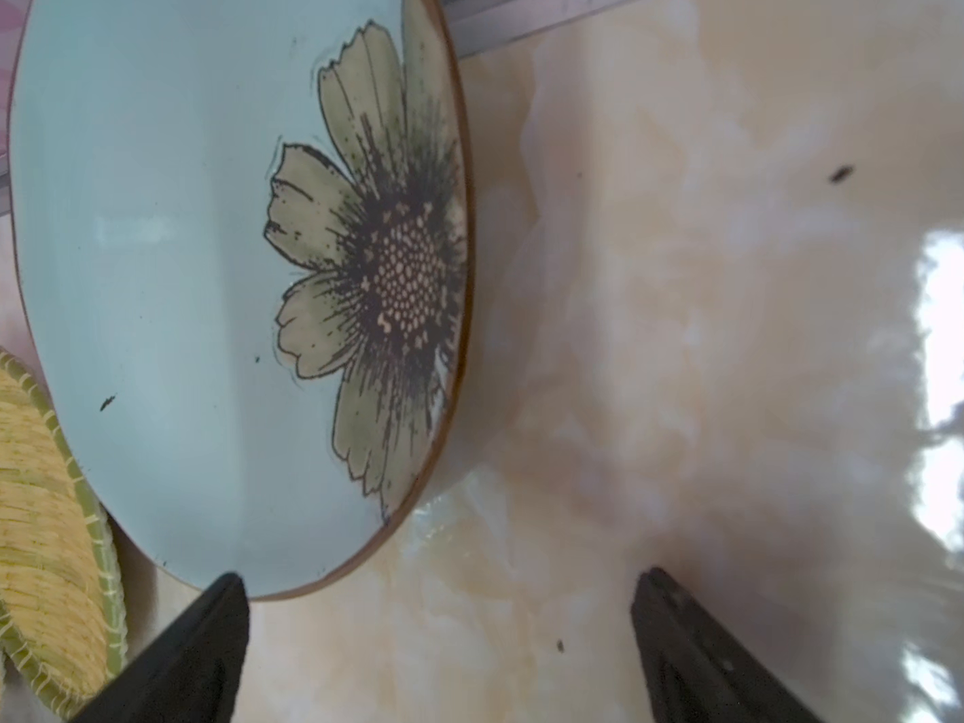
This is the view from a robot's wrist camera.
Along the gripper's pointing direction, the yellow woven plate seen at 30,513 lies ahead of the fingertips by 12.5cm.
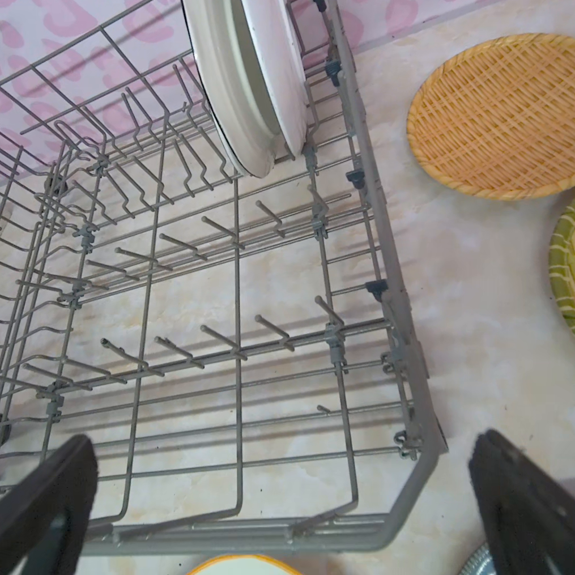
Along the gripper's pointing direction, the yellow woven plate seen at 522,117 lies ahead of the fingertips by 29.8cm.
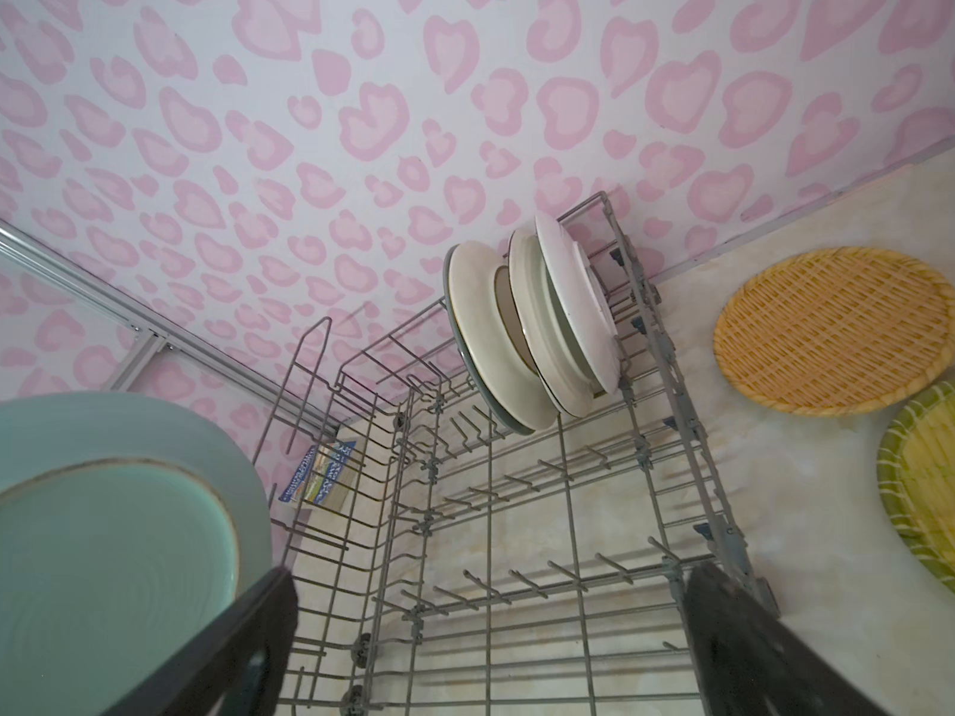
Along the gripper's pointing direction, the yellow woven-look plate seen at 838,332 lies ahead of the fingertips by 28.2cm.
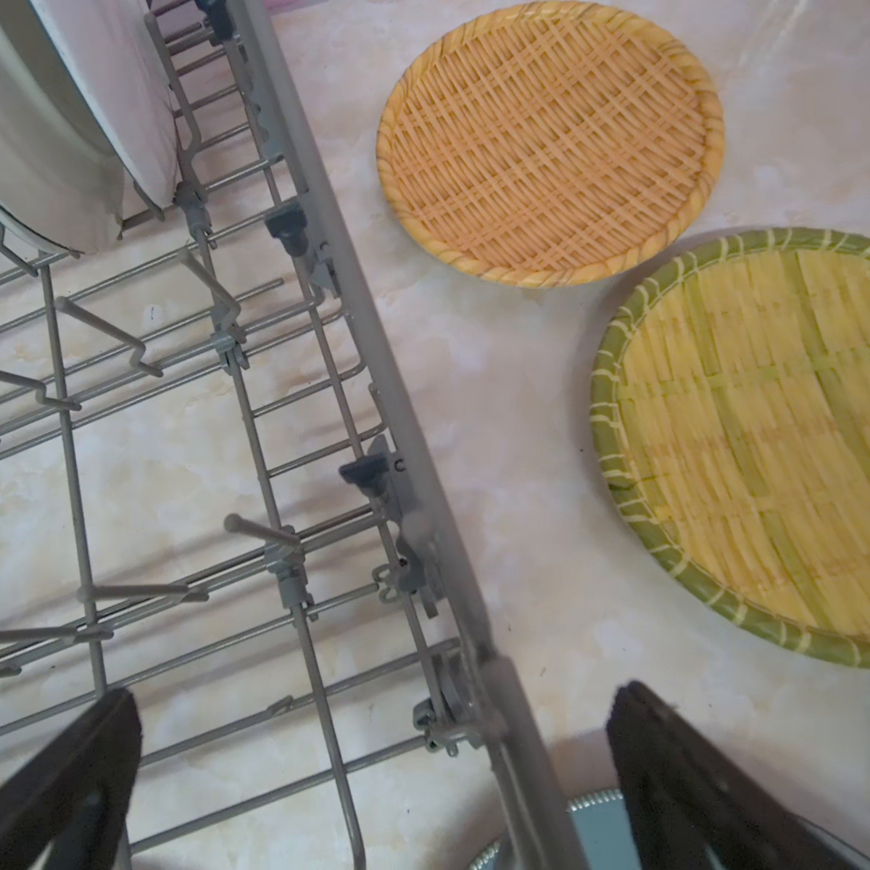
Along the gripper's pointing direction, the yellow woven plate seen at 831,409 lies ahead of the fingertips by 13.2cm.
